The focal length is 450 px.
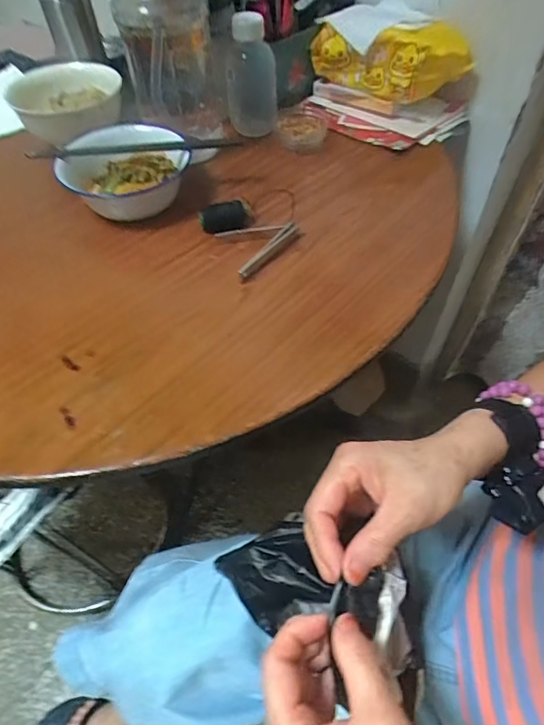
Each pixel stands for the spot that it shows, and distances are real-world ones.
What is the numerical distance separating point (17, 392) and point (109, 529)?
2.570 feet

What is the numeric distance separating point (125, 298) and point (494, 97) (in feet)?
1.757

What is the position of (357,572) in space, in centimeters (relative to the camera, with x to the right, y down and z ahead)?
(5.4, 13.3, 28.4)

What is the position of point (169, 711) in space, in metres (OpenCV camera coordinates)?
(-0.090, 0.309, 0.398)

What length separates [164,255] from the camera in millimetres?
494

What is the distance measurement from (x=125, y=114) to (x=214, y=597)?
2.050 feet

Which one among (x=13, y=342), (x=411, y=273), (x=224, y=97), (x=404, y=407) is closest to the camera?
(x=13, y=342)

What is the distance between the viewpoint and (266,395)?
387mm

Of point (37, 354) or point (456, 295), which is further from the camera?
point (456, 295)

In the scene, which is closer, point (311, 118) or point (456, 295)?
point (311, 118)

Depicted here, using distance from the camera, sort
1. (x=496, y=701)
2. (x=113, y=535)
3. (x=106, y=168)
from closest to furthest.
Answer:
(x=496, y=701)
(x=106, y=168)
(x=113, y=535)

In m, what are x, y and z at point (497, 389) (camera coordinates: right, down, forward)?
(0.186, 0.022, 0.372)

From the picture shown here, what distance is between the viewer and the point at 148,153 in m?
0.559

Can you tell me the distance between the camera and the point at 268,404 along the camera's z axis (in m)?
0.380

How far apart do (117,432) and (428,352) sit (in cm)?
89.9

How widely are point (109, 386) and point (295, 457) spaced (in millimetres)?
810

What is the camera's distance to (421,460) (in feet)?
1.008

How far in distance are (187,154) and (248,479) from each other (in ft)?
2.605

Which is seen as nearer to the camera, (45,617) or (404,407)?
(45,617)

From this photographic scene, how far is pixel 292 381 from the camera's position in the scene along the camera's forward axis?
1.290 ft

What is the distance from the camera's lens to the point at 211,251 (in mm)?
504

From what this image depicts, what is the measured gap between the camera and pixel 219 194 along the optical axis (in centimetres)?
60.6

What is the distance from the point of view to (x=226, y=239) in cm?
51.0
